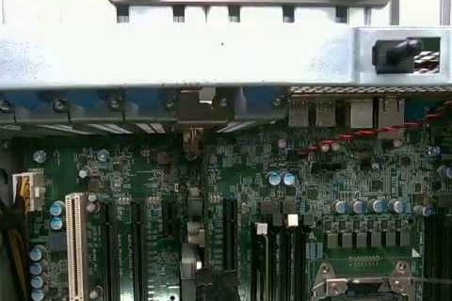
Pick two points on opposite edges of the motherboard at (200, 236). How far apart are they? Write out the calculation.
Physical size ≈ 27.4 cm
Edges: (29, 240), (426, 233)
Size in pixels = √((426 − 29)² + (240 − 233)²) = 397 px
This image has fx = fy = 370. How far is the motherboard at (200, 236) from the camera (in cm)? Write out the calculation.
Distance = focal length × physical size / size in pixels = 370 × 27.4 / 397 = 25.5 cm
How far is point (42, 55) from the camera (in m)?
0.095
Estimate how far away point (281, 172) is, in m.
0.251
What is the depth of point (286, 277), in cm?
25.2
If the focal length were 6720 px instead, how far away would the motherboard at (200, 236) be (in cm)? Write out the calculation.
Distance = focal length × physical size / size in pixels = 6720 × 27.4 / 397 = 463.8 cm
